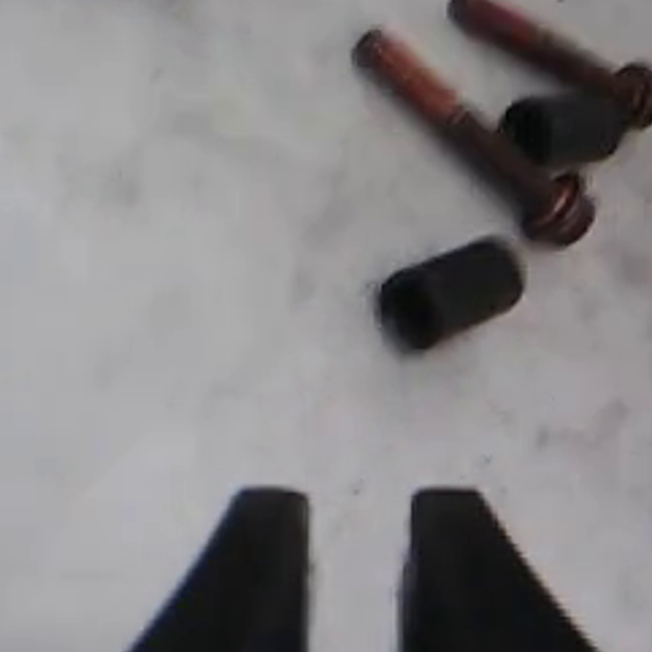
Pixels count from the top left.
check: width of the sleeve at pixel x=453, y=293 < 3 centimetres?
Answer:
Yep.
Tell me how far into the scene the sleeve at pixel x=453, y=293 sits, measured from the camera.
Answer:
About 27.9 centimetres.
